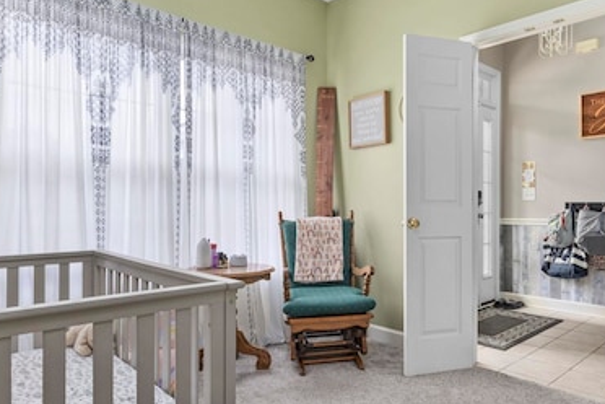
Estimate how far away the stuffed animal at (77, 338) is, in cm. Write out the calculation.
Endpoints: (83, 324), (83, 357)
Physical size: about 14.9 cm
Apparent size = 357 - 324 = 33 px
Focal length: about 450 px
Depth = focal length * physical size / apparent size = 450 * 14.9 / 33 = 203.2 cm
